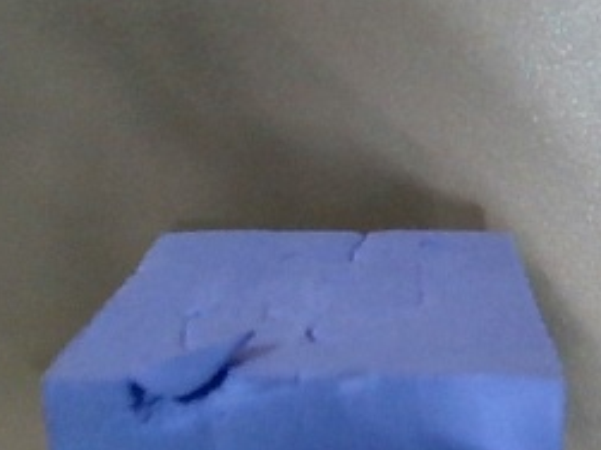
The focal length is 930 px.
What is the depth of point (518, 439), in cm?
10.7
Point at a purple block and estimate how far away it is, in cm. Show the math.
Location: (302, 424)
Edges: (51, 447), (561, 447)
Apparent size = 561 - 51 = 510 px
True size ≈ 6.0 cm
Depth = focal length × true size / apparent size = 930 × 6.0 / 510 = 10.9 cm
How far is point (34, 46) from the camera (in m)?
0.176
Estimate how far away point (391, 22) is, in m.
0.172
